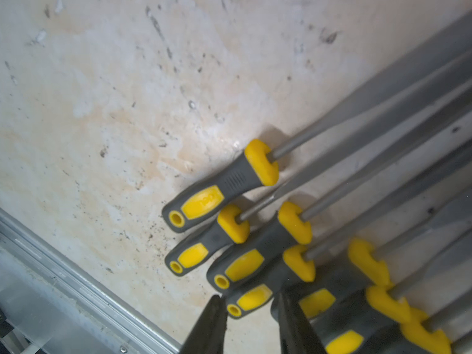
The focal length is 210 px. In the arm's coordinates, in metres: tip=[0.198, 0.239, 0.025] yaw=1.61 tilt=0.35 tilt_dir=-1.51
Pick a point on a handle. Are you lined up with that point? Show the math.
Handle: pixel (255, 297)
Spot straight below the gripper: (255, 295)
Offset right in the picture ~ 0.002 m
Offset up in the picture ~ 0.007 m
Picture right, in the arm's axes = (cos(yaw), sin(yaw)) = (cos(1.61), sin(1.61)) = (-0.039, 0.999)
Picture up, in the arm's axes = (-sin(yaw), cos(yaw)) = (-0.999, -0.039)
Move = offset right * picture right + offset up * picture up = 0.002 * (-0.039, 0.999) + 0.007 * (-0.999, -0.039) = (-0.007, 0.002) m
New position = tip + move = (0.198, 0.239) + (-0.007, 0.002) = (0.191, 0.241) m
Length of the move = sqrt((-0.007)**2 + 0.002**2) = 0.007 m
Lined up (within 0.02 m)? 0.007 < 0.02, so yes
